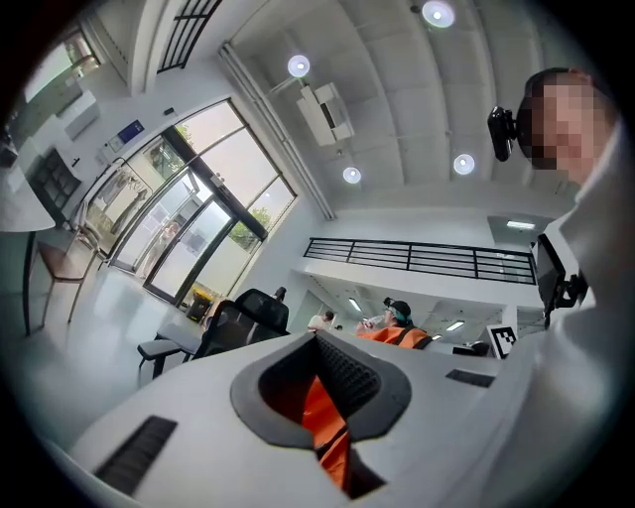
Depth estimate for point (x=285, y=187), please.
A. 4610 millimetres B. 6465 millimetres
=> A
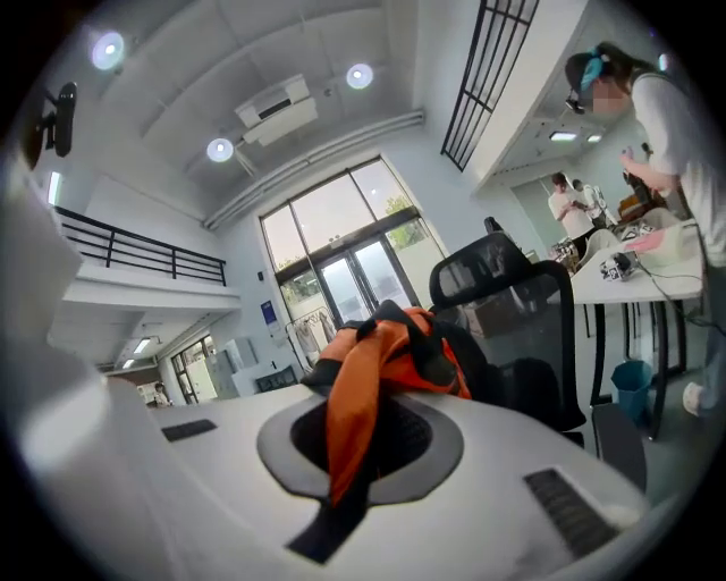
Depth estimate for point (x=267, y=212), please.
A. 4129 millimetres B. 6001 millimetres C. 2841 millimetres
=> A
